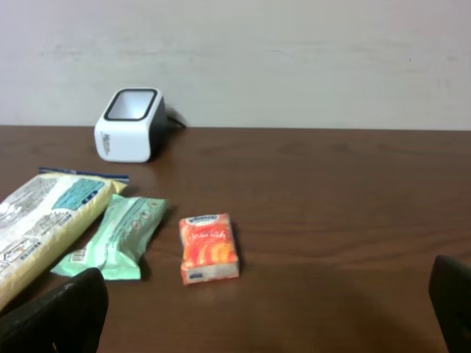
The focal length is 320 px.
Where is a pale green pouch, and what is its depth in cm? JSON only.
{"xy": [116, 248], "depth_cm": 29.2}
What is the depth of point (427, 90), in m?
0.558
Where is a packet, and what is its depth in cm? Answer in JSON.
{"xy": [209, 256], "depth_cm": 29.0}
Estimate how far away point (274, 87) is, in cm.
57.4
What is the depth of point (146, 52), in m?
0.558
